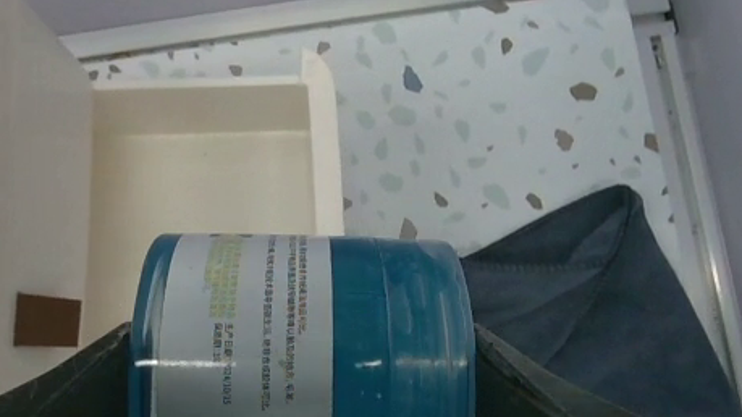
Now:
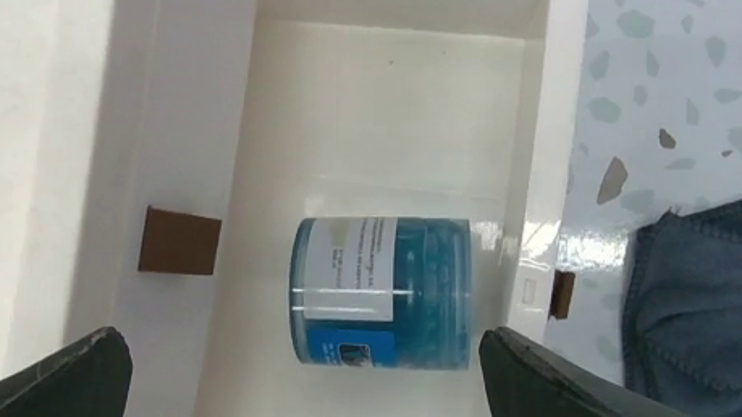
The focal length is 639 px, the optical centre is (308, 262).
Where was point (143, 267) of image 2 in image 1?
[17, 343]
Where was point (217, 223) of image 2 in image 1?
[77, 303]
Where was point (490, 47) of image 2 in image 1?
[289, 143]
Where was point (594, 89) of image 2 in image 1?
[379, 167]
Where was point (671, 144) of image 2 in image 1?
[444, 203]
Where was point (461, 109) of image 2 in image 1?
[273, 192]
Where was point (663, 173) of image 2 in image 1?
[443, 226]
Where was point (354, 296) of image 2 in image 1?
[202, 349]
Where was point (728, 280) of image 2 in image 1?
[499, 300]
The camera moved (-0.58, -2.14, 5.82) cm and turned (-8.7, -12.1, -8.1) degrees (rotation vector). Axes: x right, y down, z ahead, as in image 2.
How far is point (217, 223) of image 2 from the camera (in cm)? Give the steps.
Match in image 1: (77, 303)
Lens distortion: small
Without the rotation = (77, 303) rotated by (8.7, 12.1, 8.1) degrees = (223, 184)
Parallax in y = 184 - 223 = -39 px
Pixels from centre = 184 - 262 = -78 px
Depth = (focal length * move down - pixels from centre * move ahead) / parallax = (639 * (-2.14) - (-78) * 5.82) / (-39) = (-1367.46 - (-453.96)) / (-39) = -913.5 / (-39) = 23.4 cm
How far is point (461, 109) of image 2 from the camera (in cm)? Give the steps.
Match in image 1: (273, 192)
Lens distortion: small
Without the rotation = (273, 192) rotated by (8.7, 12.1, 8.1) degrees = (427, 95)
Parallax in x = 427 - 461 = -34 px
Pixels from centre = 427 - 308 = 119 px
Depth = (focal length * move right - pixels from centre * move ahead) / parallax = (639 * (-0.58) - 119 * 5.82) / (-34) = (-370.62 - 692.58) / (-34) = -1063.2 / (-34) = 31.3 cm
